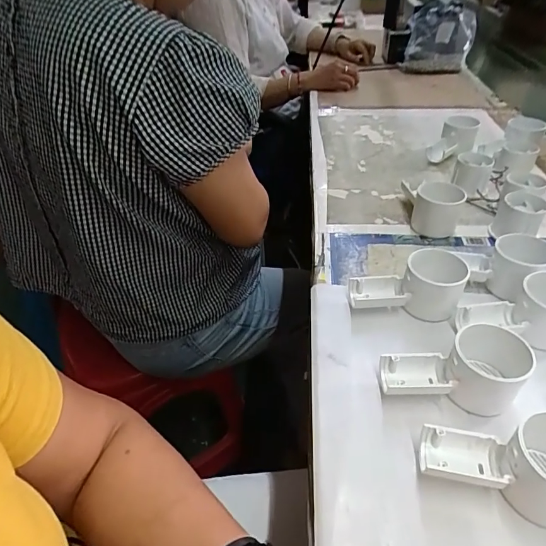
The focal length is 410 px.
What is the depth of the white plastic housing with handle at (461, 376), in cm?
35.1
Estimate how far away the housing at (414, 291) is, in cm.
43.4
